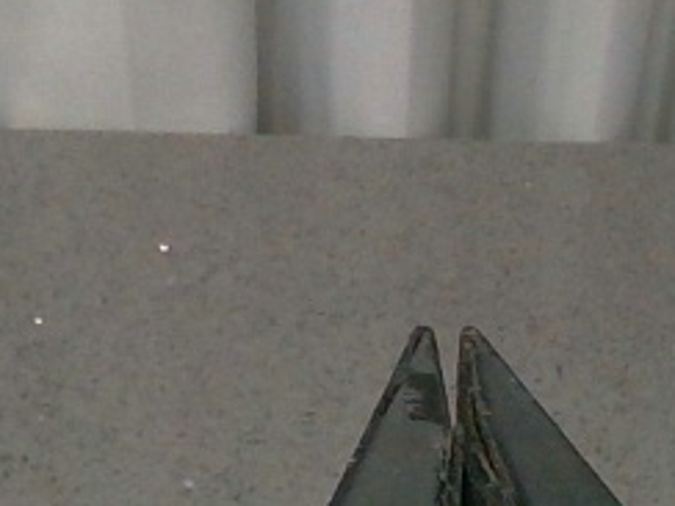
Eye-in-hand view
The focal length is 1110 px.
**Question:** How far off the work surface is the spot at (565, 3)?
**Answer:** Relative to the work surface, the height of the spot at (565, 3) is 0.08 metres.

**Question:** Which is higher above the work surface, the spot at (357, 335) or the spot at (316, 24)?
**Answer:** The one that's higher is the spot at (316, 24).

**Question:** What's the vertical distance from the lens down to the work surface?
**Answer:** The lens's height over the work surface is 0.37 metres.

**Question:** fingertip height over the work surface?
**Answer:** To bring its tips level with the work surface, the hand must descend 0.29 metres.

